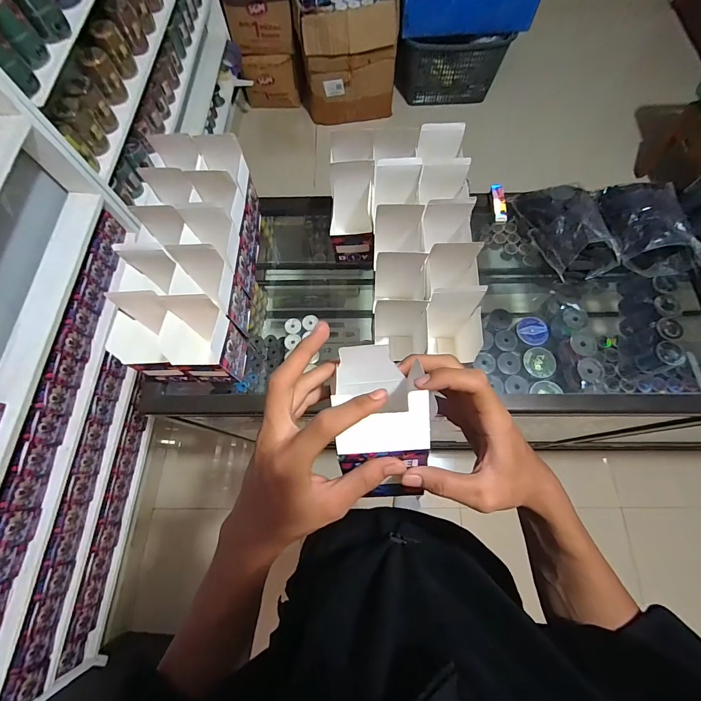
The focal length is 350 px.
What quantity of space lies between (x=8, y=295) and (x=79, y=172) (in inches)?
13.37

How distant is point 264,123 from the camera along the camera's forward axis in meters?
2.108

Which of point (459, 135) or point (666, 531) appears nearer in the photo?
point (459, 135)

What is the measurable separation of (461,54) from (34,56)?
184.7cm

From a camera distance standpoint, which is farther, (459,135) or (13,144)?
(13,144)

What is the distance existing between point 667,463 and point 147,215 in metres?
2.098

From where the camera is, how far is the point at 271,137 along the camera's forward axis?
7.119 ft

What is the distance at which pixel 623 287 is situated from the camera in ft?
2.876

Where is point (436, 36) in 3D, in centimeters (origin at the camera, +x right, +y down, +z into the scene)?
(42.9, -156.3, 172.3)

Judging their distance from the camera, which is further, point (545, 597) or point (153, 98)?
point (153, 98)

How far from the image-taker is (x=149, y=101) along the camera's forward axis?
1125 millimetres

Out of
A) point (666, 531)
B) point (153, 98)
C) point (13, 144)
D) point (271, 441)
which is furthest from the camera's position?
point (666, 531)

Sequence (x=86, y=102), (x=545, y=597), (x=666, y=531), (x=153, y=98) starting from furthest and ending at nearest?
1. (x=666, y=531)
2. (x=153, y=98)
3. (x=86, y=102)
4. (x=545, y=597)

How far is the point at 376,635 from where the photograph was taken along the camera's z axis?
277 millimetres

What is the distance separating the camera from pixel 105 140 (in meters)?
0.960

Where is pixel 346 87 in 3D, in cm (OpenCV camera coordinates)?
(-1.9, -137.1, 180.3)

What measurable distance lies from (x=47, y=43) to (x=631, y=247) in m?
1.274

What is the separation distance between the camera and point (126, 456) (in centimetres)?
110.2

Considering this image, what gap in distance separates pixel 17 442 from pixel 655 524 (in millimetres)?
2337

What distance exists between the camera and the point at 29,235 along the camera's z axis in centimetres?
84.6

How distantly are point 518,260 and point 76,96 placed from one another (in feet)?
4.573

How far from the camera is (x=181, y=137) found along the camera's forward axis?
0.574 m

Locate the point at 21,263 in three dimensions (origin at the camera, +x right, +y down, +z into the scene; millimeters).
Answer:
(-795, -210, 834)
